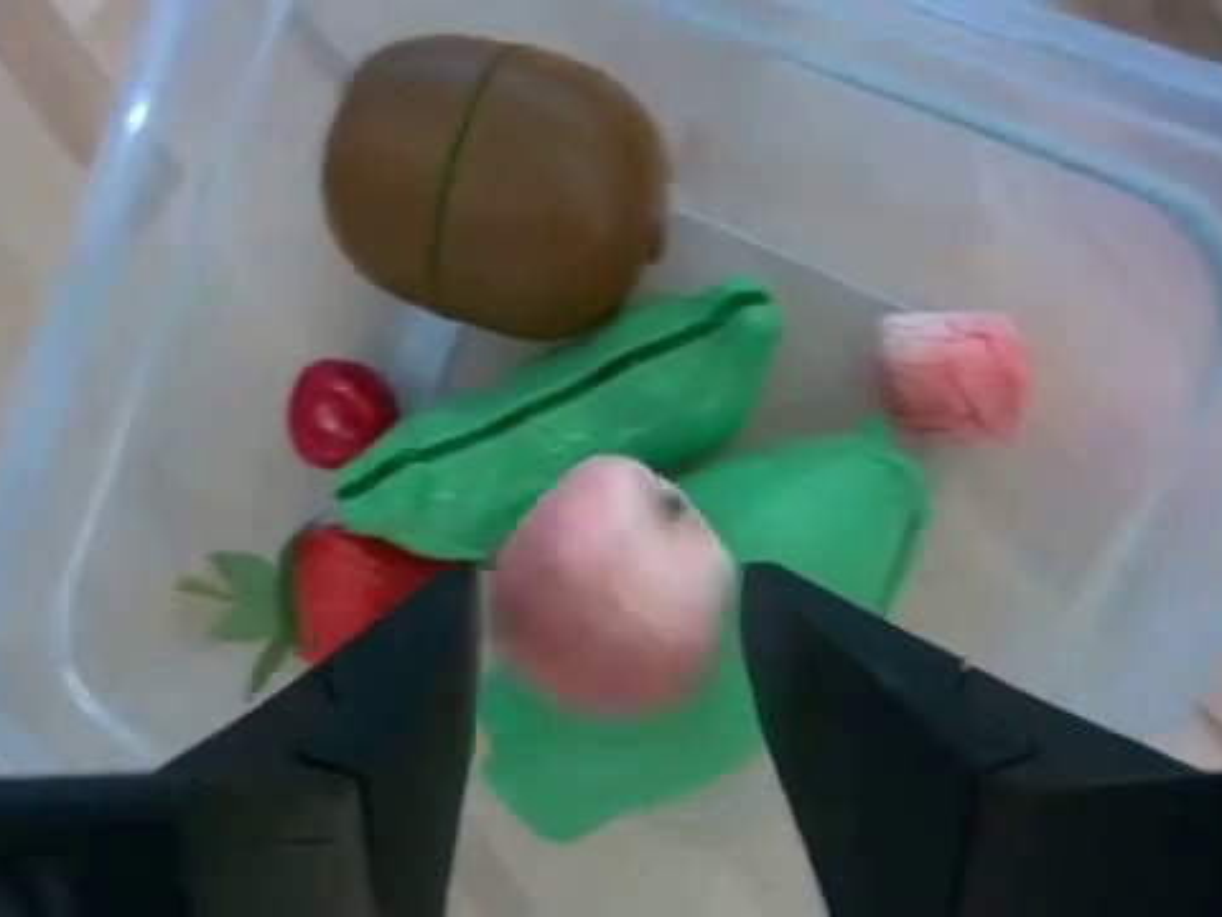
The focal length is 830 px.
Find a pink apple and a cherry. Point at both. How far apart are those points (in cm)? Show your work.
Pink apple: at (617, 612), depth ≈ 10.4 cm
Cherry: at (342, 406), depth ≈ 18.0 cm
Gap in the image plane ≈ 6.3 cm
Depth gap = 18.0 - 10.4 = 7.6 cm
Straight-line distance = √(gap in the image plane² + depth gap²) = √(6.3² + 7.6²) = 9.9 cm
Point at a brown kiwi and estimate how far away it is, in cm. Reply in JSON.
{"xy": [490, 187], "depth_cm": 14.5}
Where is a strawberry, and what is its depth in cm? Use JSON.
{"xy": [342, 592], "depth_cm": 17.5}
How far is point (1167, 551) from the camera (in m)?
0.155
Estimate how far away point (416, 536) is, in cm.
16.3
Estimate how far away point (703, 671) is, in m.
0.111
